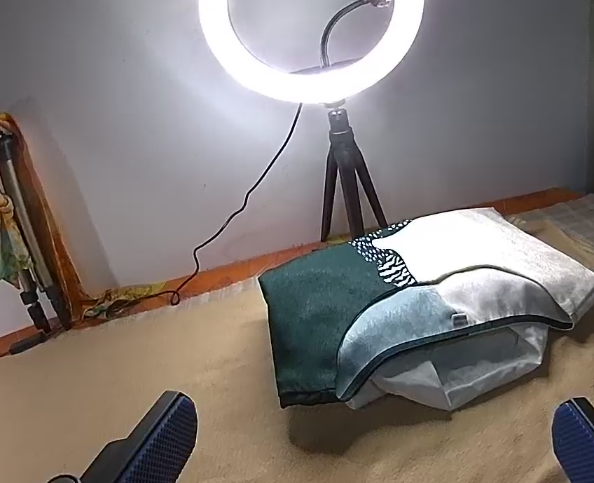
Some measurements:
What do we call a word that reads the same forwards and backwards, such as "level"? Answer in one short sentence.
It is called a palindrome.
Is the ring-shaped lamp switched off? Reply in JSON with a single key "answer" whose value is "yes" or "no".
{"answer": "no"}
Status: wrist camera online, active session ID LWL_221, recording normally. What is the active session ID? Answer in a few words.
LWL_221
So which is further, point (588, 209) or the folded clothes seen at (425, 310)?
point (588, 209)
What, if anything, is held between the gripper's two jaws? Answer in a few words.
Nothing
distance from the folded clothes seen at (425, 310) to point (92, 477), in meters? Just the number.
0.321
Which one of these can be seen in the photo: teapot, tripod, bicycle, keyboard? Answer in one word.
Tripod
